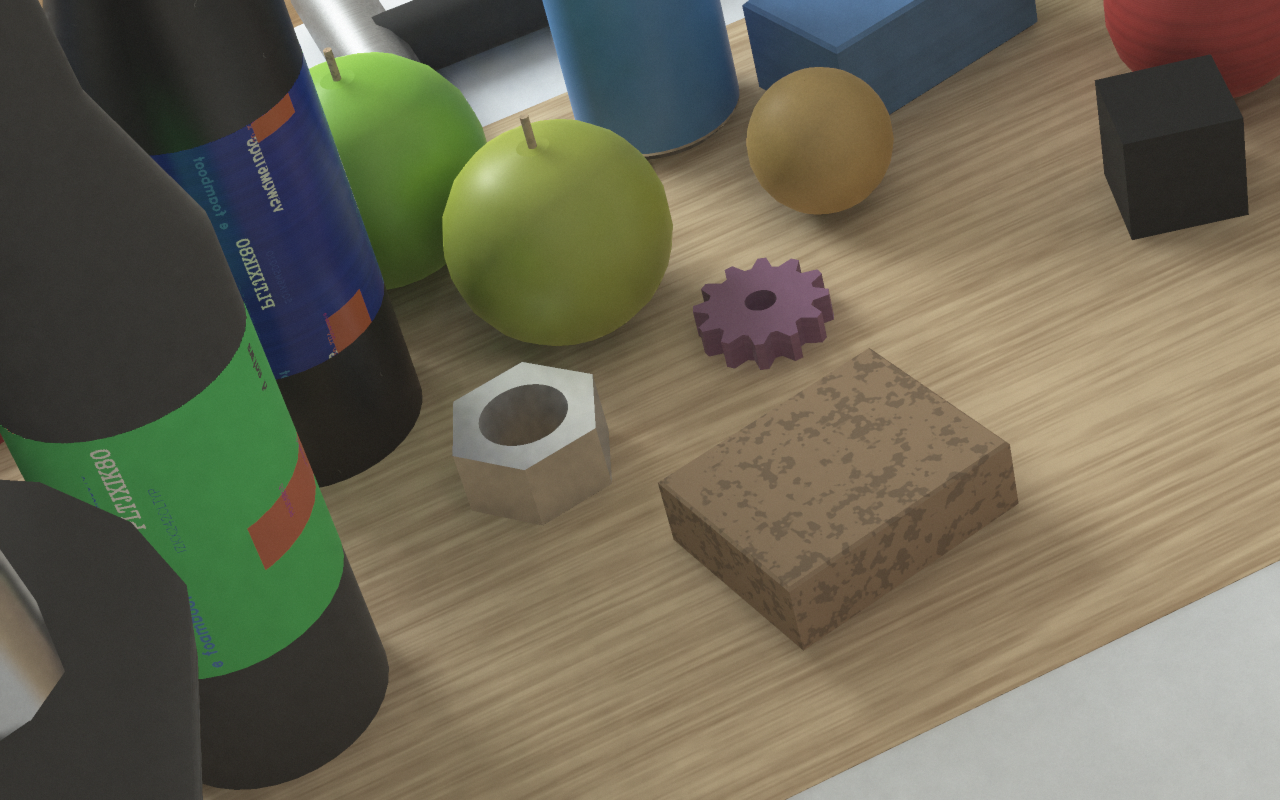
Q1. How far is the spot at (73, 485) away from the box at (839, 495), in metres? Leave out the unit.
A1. 0.183

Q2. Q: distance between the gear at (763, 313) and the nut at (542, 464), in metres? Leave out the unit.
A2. 0.084

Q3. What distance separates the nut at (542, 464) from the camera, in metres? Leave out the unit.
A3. 0.615

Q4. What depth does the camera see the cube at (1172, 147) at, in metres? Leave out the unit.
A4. 0.644

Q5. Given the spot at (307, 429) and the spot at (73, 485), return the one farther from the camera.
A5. spot at (307, 429)

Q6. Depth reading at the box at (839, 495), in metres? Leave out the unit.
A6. 0.578

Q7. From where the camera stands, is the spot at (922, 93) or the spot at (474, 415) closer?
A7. spot at (474, 415)

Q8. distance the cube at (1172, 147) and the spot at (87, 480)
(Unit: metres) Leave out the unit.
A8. 0.308

